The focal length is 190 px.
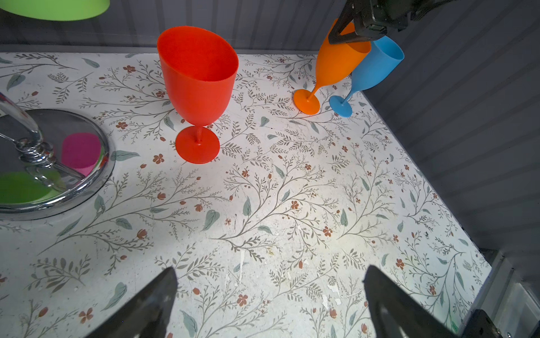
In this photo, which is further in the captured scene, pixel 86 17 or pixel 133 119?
pixel 133 119

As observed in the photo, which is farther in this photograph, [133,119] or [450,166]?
[450,166]

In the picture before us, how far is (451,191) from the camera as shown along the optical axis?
542mm

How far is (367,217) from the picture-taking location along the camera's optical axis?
39.6 cm

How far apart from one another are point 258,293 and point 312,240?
122mm

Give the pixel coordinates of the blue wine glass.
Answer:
(377, 67)

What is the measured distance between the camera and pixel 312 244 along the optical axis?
1.082 ft

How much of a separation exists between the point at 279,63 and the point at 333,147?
0.891ft

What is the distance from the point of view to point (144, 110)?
338 millimetres

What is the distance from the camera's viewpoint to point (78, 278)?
218mm

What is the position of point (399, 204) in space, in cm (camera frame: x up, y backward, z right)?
(-7.7, -44.2, 30.1)

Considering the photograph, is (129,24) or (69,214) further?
(129,24)

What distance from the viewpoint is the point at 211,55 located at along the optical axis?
0.242 m

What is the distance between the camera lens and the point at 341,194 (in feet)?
1.316

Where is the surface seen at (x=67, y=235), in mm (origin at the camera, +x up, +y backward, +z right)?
(-76, -232, -249)

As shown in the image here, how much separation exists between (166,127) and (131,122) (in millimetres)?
53

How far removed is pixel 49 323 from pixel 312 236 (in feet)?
1.111

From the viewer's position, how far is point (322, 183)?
0.397 meters
